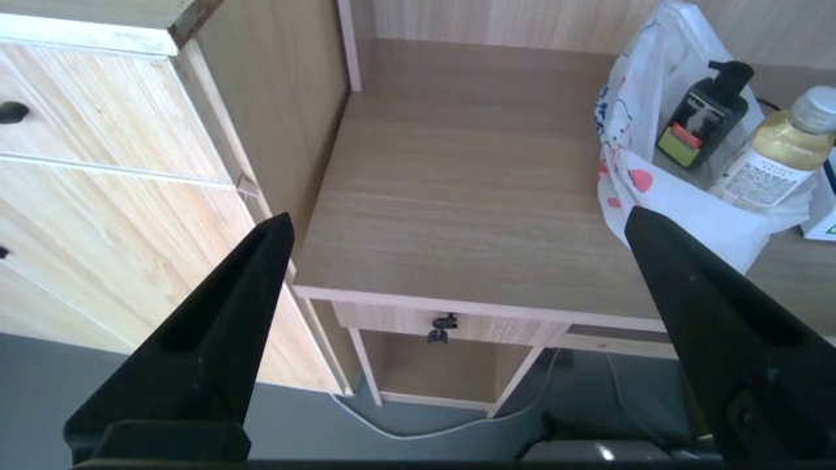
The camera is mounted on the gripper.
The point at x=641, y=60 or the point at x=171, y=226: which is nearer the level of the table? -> The one that's lower is the point at x=171, y=226.
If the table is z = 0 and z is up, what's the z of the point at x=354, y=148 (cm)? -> Measured up from the table, the point at x=354, y=148 is at 0.0 cm.
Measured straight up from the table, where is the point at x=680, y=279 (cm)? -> Relative to the table, the height of the point at x=680, y=279 is 31.5 cm.
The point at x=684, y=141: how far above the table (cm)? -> Relative to the table, the height of the point at x=684, y=141 is 3.4 cm.
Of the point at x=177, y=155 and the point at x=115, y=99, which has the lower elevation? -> Of the point at x=177, y=155 and the point at x=115, y=99, the point at x=177, y=155 is lower.
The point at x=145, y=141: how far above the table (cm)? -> Relative to the table, the height of the point at x=145, y=141 is 15.0 cm.
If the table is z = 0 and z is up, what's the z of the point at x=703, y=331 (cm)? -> Relative to the table, the height of the point at x=703, y=331 is 31.6 cm.
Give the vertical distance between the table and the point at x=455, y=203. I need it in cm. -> The point at x=455, y=203 is 0.0 cm above the table.
